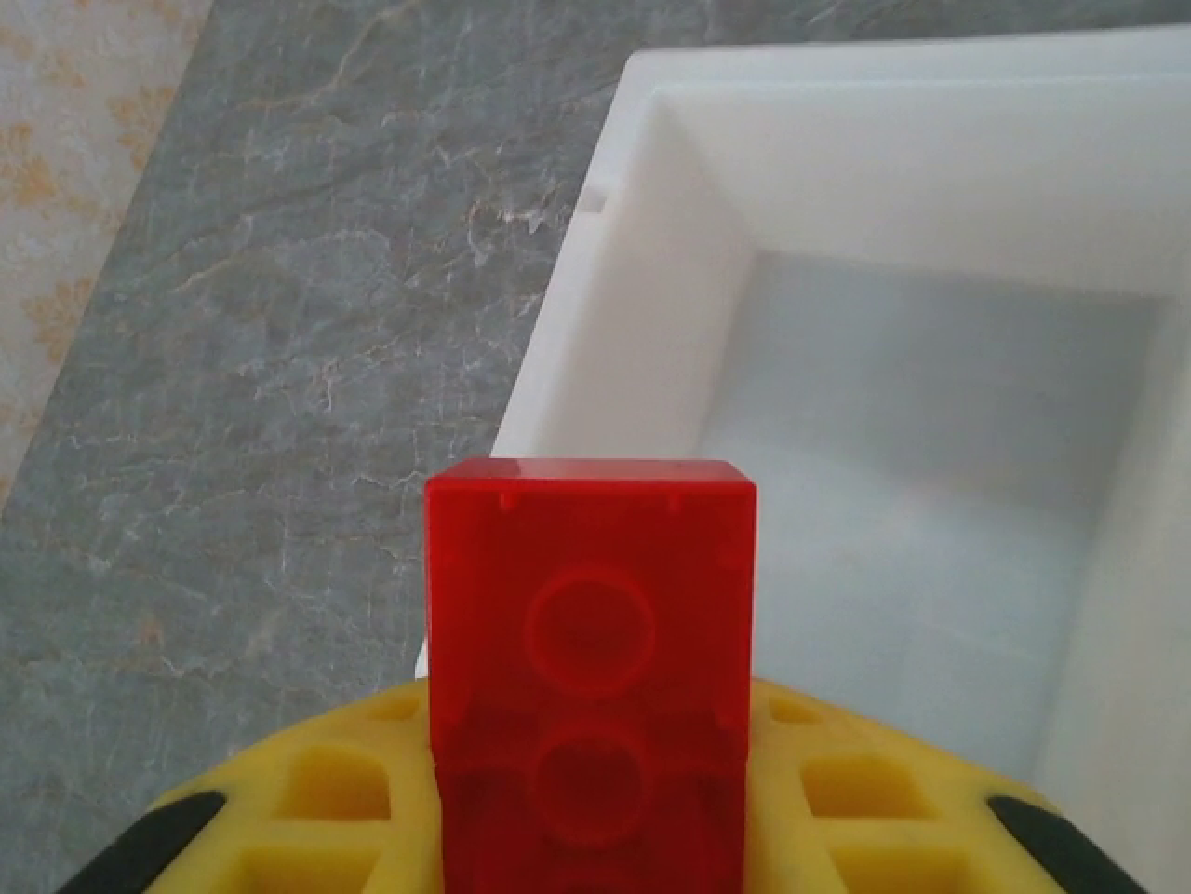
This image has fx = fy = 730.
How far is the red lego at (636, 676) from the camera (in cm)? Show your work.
Real size ~ 3.0 cm
Endpoints: (428, 676), (750, 676)
Size in the image = 750 - 428 = 322 px
Distance from the camera = focal length * real size / size in the image = 730 * 3.0 / 322 = 6.8 cm
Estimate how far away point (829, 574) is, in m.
0.187
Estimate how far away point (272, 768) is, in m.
0.067
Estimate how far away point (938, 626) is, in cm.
17.2
